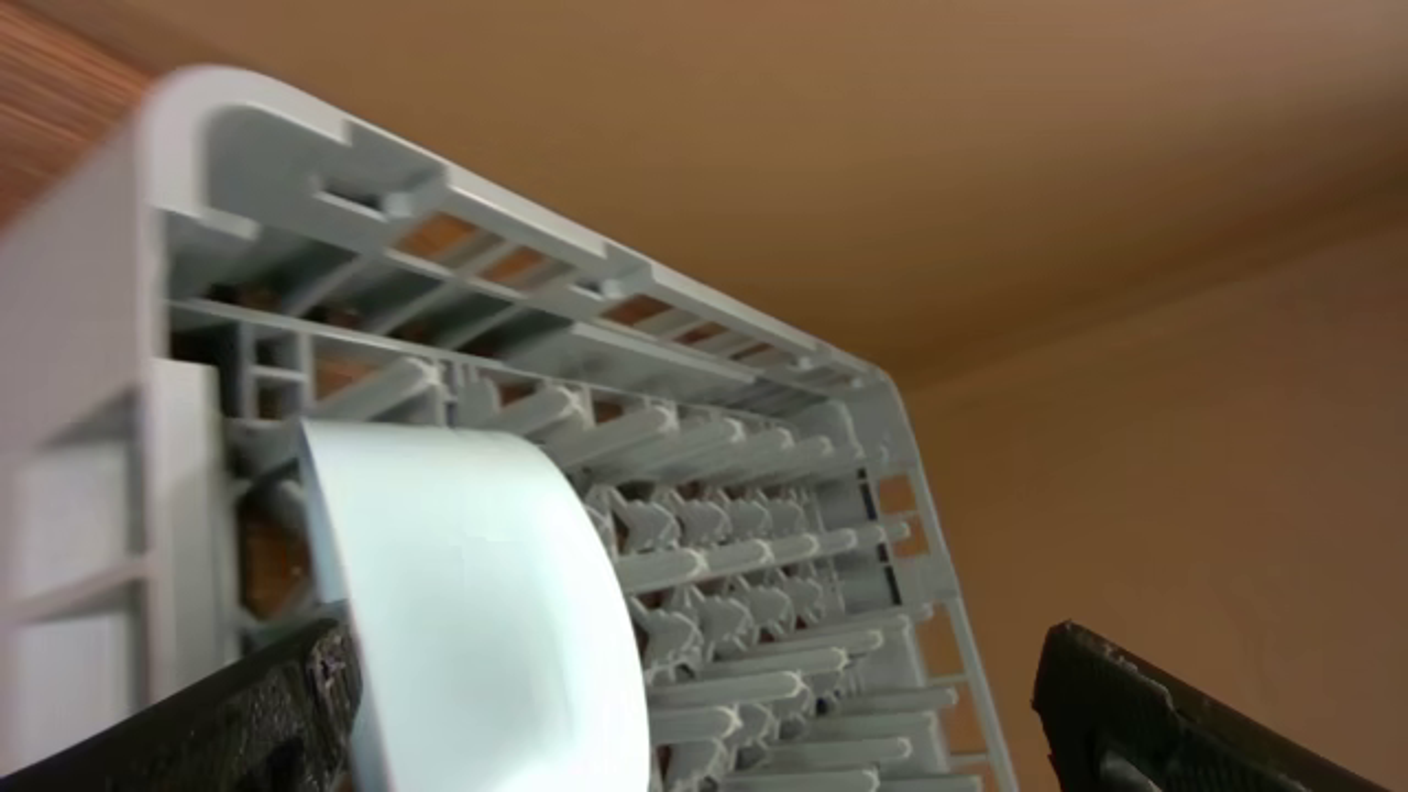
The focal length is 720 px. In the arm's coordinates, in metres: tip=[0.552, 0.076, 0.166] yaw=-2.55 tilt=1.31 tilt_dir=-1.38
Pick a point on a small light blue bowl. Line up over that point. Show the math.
Small light blue bowl: at (474, 606)
Where the gripper would land: (495, 697)
Gap right in the image ≈ -0.006 m
Gap up in the image ≈ 0.014 m
Image right, in the arm's axes = (cos(yaw), sin(yaw)) = (cos(-2.55), sin(-2.55)) = (-0.830, -0.558)
Image up, in the arm's axes = (-sin(yaw), cos(yaw)) = (0.558, -0.830)
Move = gap right × image right + gap up × image up = -0.006 × (-0.830, -0.558) + 0.014 × (0.558, -0.830) = (0.013, -0.008) m
New position = tip + move = (0.552, 0.076) + (0.013, -0.008) = (0.565, 0.068) m
Distance to move = √(0.013² + (-0.008)²) = 0.015 m
Lined up to begin with (within 0.02 m)? 0.015 < 0.02, so yes
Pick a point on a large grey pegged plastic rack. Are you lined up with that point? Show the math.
Large grey pegged plastic rack: at (749, 443)
Where the gripper would land: (495, 697)
Gap right in the image ≈ 0.222 m
Gap up in the image ≈ 0.204 m
Image right, in the arm's axes = (cos(yaw), sin(yaw)) = (cos(-2.55), sin(-2.55)) = (-0.830, -0.558)
Image up, in the arm's axes = (-sin(yaw), cos(yaw)) = (0.558, -0.830)
Move = gap right × image right + gap up × image up = 0.222 × (-0.830, -0.558) + 0.204 × (0.558, -0.830) = (-0.070, -0.293) m
New position = tip + move = (0.552, 0.076) + (-0.070, -0.293) = (0.482, -0.217) m
Distance to move = √((-0.070)² + (-0.293)²) = 0.301 m
Lined up (within 0.02 m)? 0.301 ≥ 0.02, so no
